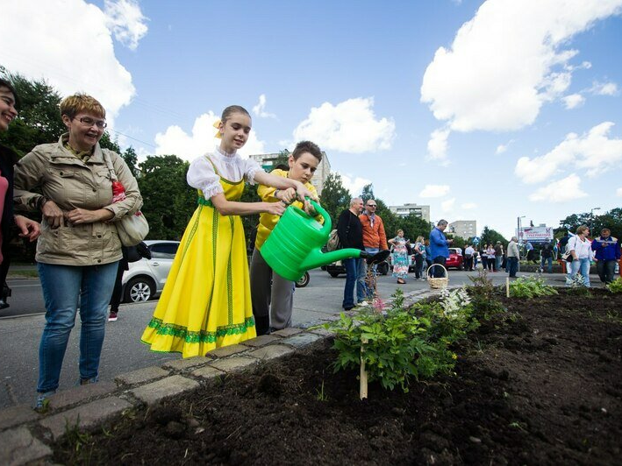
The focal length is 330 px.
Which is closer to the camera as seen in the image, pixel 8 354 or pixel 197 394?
pixel 197 394

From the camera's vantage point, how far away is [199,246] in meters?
2.15

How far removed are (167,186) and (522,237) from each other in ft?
143

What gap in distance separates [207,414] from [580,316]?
11.3ft

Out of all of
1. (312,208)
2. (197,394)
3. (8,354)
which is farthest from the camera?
(8,354)

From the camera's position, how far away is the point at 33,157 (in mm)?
1713

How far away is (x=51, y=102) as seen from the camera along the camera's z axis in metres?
18.1

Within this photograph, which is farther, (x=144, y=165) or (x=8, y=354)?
(x=144, y=165)

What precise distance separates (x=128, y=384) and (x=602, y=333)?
3.15 m

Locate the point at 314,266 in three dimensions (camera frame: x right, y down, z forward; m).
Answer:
(0.02, 0.17, 1.68)

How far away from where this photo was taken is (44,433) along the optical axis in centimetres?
113

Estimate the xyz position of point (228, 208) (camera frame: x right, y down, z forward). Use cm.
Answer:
(-50, -14, 199)

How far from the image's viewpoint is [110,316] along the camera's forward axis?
14.0ft

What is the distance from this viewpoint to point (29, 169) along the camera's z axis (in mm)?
1697

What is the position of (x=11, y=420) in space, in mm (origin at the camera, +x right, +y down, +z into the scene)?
(-1078, 675, 1192)

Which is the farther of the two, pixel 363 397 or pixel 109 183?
pixel 109 183

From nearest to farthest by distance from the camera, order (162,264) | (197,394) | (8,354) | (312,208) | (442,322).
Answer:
(197,394) < (312,208) < (442,322) < (8,354) < (162,264)

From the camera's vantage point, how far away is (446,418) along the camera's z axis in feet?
4.47

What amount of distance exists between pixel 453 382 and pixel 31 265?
73.6 feet

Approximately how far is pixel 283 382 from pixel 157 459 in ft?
2.24

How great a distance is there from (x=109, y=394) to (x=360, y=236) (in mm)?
4094

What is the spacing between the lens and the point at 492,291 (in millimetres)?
3931

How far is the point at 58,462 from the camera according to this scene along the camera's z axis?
39.9 inches
